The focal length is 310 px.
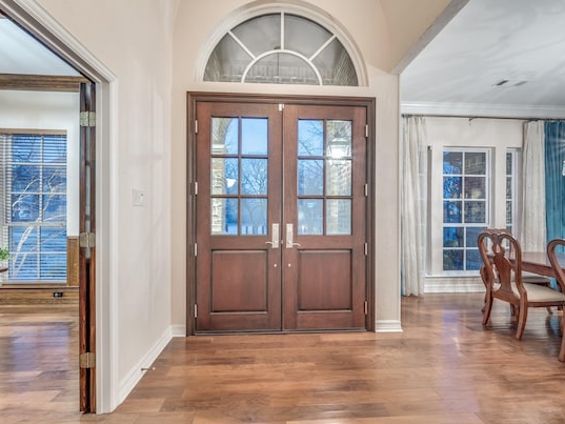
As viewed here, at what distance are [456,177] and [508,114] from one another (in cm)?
130

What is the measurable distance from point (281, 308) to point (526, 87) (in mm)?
4606

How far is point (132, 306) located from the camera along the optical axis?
227 centimetres

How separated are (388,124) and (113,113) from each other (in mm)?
2578

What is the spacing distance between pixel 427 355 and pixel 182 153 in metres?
3.00

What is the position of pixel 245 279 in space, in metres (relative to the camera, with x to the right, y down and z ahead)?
(-0.38, 0.70, 3.23)

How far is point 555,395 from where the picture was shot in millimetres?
2122

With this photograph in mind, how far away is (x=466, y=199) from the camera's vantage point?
523cm

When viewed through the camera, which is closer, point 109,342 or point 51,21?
point 51,21

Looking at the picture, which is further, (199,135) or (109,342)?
(199,135)

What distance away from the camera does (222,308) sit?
322 centimetres

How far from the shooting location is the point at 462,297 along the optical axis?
4746 mm

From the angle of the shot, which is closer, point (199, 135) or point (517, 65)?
point (199, 135)

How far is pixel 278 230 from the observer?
10.7 feet

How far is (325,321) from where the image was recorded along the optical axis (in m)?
3.27

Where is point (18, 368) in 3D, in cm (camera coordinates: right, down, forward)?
(-214, 127, 251)

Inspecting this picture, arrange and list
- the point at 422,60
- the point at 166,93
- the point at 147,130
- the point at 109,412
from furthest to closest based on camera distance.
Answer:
the point at 422,60 → the point at 166,93 → the point at 147,130 → the point at 109,412

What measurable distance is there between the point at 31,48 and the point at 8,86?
1093 mm

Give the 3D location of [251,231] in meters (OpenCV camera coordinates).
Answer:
(-0.32, 0.21, 3.26)

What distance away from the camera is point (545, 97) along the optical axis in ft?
15.8

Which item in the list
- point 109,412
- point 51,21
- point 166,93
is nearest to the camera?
point 51,21

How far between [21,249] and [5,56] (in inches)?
99.0

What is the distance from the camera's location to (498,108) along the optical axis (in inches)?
201
